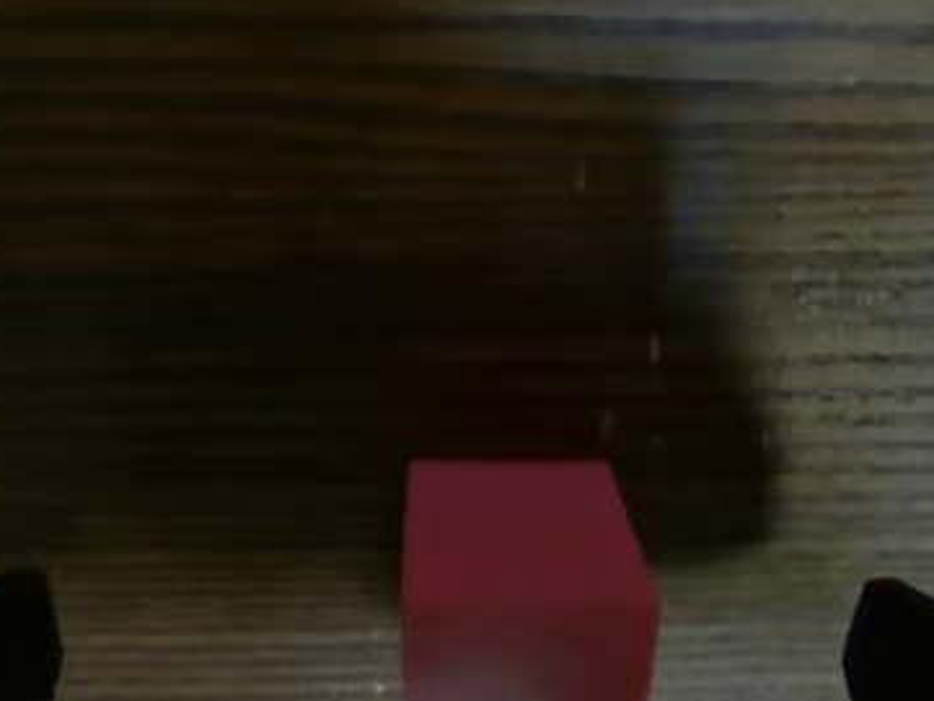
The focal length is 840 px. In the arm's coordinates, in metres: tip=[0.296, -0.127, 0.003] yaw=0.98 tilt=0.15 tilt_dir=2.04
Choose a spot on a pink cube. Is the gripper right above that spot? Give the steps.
Pink cube: at (523, 609)
Spot straight below the gripper: (444, 627)
Gap right in the picture ~ 0.008 m
Gap up in the picture ~ 0.013 m
Picture right, in the arm's axes = (cos(yaw), sin(yaw)) = (cos(0.98), sin(0.98)) = (0.557, 0.830)
Picture up, in the arm's axes = (-sin(yaw), cos(yaw)) = (-0.830, 0.557)
Move = gap right * picture right + gap up * picture up = 0.008 * (0.557, 0.830) + 0.013 * (-0.830, 0.557) = (-0.006, 0.014) m
Target = tip + move = (0.296, -0.127) + (-0.006, 0.014) = (0.290, -0.113) m
Distance to move = sqrt((-0.006)**2 + 0.014**2) = 0.015 m
Lined up (within 0.02 m)? 0.015 < 0.02, so yes
